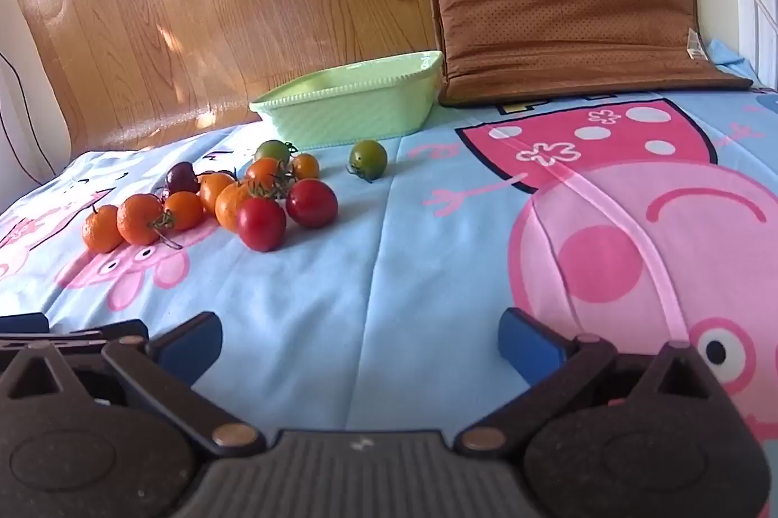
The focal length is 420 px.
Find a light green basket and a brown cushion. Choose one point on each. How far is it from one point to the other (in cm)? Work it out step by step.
Light green basket: pixel (352, 102), depth ≈ 33.7 cm
Brown cushion: pixel (566, 1), depth ≈ 42.6 cm
Difference across the image ≈ 31.5 cm
Depth difference = 42.6 - 33.7 = 8.9 cm
Total distance = √(difference across the image² + depth difference²) = √(31.5² + 8.9²) = 32.7 cm
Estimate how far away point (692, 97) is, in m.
0.291
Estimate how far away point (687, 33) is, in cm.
40.0
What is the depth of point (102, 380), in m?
0.073
